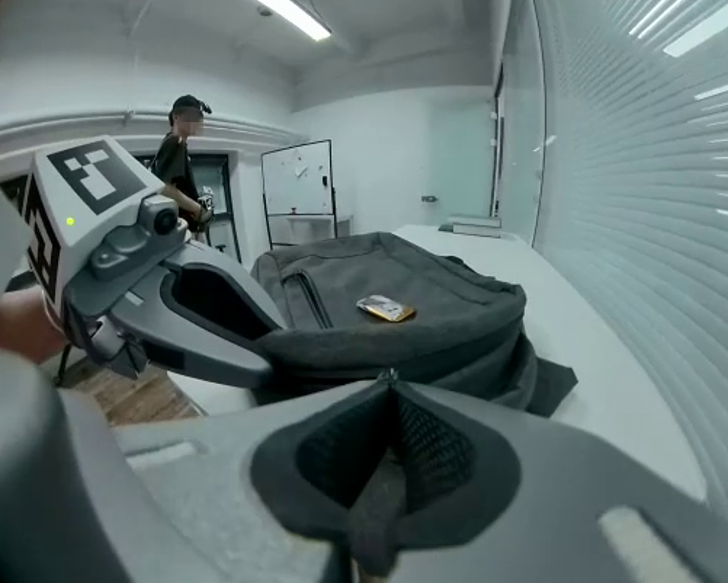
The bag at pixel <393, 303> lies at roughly 28.5 cm from the camera.
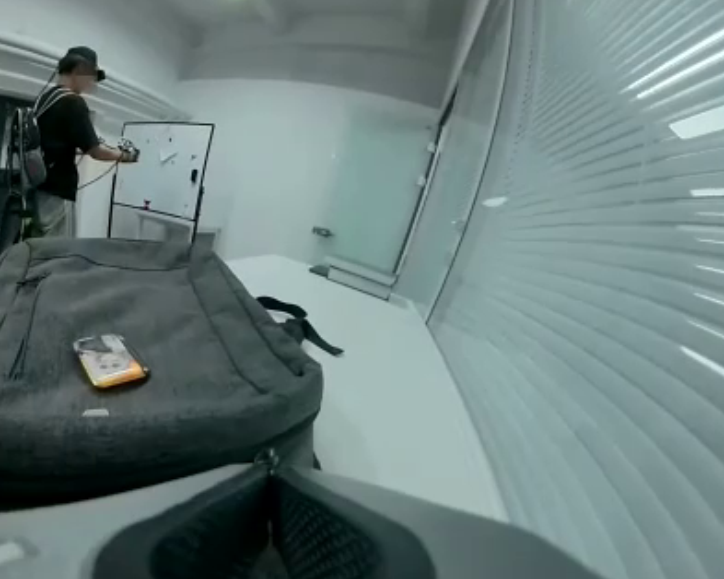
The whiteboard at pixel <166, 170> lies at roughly 225.6 cm from the camera.
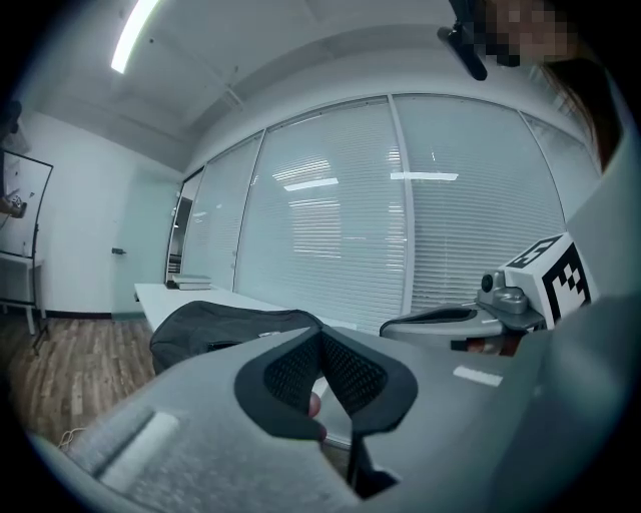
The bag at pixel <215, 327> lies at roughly 34.9 cm from the camera.
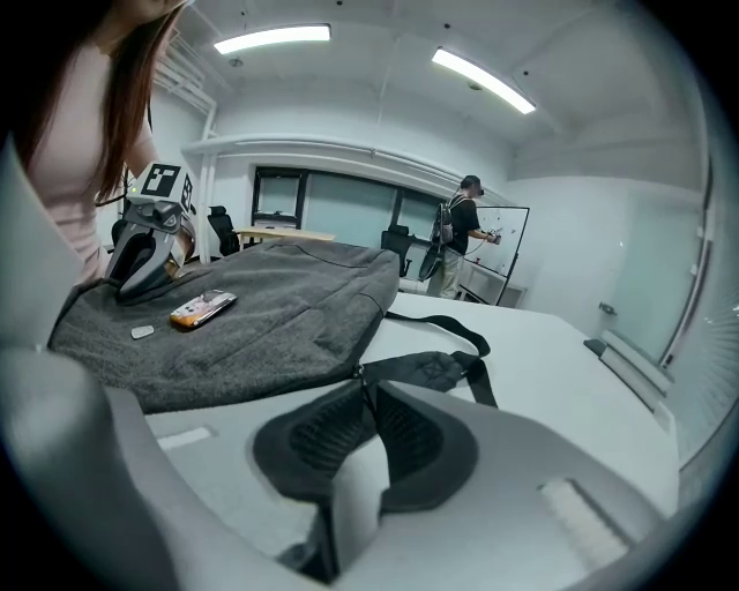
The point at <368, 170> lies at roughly 243.3 cm from the camera.
